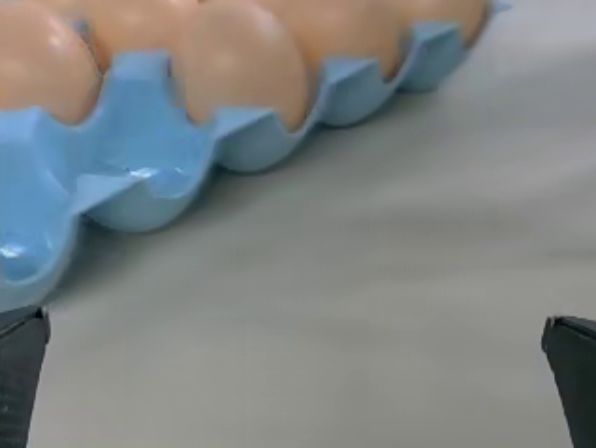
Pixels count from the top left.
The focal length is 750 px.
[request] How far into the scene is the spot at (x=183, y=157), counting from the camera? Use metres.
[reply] About 0.23m
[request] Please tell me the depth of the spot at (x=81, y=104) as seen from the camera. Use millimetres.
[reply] About 237mm
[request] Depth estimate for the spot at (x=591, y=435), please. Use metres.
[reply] About 0.09m
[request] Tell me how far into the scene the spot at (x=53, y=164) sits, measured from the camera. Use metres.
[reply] About 0.21m
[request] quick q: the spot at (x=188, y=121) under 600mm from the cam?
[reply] Yes
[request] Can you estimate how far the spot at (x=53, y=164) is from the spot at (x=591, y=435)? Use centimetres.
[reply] About 17cm
